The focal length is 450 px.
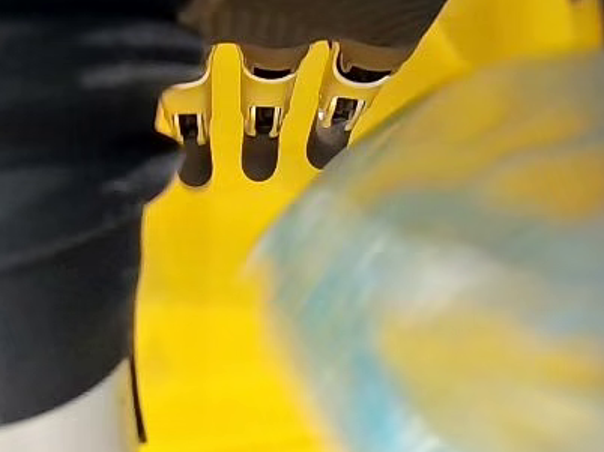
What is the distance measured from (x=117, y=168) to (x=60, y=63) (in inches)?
0.53

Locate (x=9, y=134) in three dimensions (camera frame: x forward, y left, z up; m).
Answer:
(0.041, 0.029, 0.009)

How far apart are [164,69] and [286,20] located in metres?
0.031

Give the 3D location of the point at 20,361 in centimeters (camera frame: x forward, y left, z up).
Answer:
(5.1, 3.4, -1.6)

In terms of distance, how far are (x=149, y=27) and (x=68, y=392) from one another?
4.7 centimetres

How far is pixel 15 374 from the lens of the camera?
0.052 m

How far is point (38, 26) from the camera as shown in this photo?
38mm

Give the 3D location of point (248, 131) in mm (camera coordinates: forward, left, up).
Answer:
(146, 18, 31)

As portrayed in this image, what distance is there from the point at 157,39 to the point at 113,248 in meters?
0.026

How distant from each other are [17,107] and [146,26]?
1.6 cm

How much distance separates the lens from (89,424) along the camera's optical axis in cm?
6.0

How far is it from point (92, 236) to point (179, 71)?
0.023 metres

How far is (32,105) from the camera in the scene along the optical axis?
0.134ft

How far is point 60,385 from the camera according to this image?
0.182ft

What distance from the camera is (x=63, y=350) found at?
5.4 cm

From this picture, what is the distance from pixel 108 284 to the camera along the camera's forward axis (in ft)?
0.185

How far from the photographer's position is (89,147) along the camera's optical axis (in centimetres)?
4.7

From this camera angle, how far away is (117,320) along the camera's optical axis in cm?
6.0
